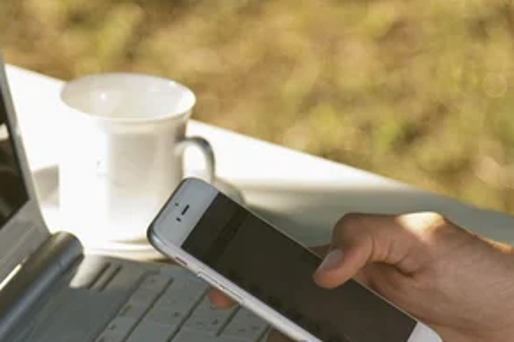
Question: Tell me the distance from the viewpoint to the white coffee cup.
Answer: I'd say 123.9 centimetres.

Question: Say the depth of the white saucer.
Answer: Close to 125.3 centimetres.

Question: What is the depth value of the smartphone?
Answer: Roughly 109.7 centimetres from the viewpoint.

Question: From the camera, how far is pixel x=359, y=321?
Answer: 110.4 centimetres, roughly.

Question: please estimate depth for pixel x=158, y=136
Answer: 124.2 centimetres.

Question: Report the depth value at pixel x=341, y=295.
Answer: Its depth is about 111.1 centimetres.

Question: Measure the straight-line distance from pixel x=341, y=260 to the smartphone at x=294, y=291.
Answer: I get 3.2 centimetres.

